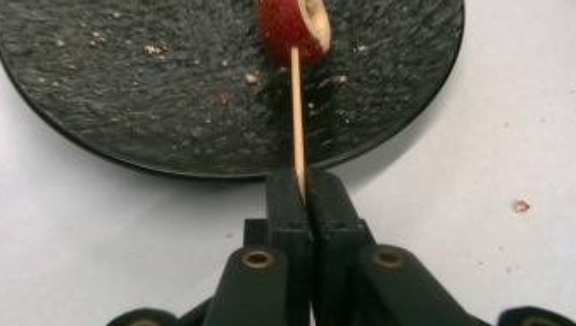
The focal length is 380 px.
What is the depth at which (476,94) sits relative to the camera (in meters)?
0.183

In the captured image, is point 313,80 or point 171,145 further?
point 313,80

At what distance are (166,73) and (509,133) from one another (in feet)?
0.504

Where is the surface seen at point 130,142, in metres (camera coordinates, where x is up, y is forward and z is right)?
(0.007, 0.131, -0.057)

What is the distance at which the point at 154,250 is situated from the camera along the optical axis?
0.445 feet

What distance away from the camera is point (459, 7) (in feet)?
0.569

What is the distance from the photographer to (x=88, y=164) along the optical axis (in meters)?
0.148

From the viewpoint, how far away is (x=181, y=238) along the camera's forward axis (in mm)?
139

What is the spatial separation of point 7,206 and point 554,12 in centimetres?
27.9

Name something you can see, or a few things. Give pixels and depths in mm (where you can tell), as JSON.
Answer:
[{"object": "black plate", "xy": [109, 75], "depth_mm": 151}, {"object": "thin wooden skewer", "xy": [295, 107]}]

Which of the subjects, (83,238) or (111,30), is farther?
(111,30)

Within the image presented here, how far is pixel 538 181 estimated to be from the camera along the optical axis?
0.540 feet

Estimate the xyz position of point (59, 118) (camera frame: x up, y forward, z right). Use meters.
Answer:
(0.016, 0.130, -0.083)

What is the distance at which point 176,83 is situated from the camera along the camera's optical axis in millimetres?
156

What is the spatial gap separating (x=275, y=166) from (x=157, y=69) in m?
0.073

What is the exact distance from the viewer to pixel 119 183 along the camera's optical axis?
5.74 inches

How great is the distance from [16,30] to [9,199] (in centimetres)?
6.9
